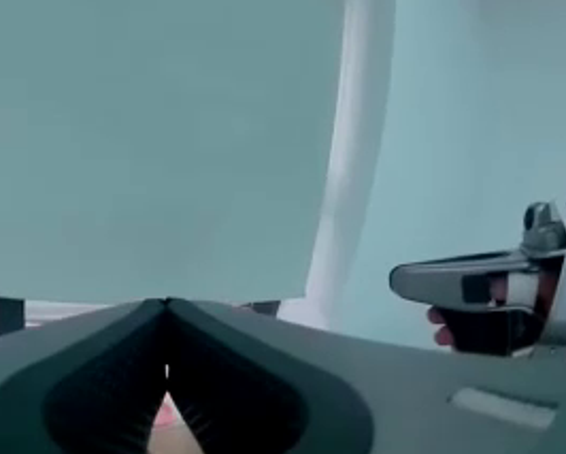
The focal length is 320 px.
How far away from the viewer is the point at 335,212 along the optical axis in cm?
110.7

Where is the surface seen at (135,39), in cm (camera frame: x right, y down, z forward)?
(-31.2, -41.7, 58.1)

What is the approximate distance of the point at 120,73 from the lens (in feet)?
1.928

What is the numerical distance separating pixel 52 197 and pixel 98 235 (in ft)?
0.485

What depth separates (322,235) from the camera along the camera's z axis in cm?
114.6

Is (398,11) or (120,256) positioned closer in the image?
(120,256)

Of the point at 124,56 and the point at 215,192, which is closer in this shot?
the point at 124,56

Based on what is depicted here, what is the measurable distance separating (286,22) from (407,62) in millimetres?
402

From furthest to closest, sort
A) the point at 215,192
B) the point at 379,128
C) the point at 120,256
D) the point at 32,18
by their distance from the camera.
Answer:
the point at 379,128, the point at 215,192, the point at 120,256, the point at 32,18

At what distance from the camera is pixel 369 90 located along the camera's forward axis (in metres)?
0.974

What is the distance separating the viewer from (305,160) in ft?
3.239

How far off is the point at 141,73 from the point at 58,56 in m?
0.196

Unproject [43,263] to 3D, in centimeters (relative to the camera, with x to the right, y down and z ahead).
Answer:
(-53.9, 11.6, 62.5)

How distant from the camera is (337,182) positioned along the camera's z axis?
3.587 feet

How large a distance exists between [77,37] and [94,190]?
1.175ft

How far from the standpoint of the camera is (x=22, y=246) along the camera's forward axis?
580 millimetres

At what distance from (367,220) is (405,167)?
21.6 cm

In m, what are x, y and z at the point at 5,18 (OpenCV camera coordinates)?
(-0.536, -0.405, 0.384)

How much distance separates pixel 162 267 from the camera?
2.672 ft

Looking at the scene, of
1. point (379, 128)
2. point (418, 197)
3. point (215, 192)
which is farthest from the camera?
point (418, 197)

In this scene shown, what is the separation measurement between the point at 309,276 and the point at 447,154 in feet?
2.132

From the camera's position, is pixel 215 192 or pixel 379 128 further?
pixel 379 128

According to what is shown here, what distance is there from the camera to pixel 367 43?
37.55 inches
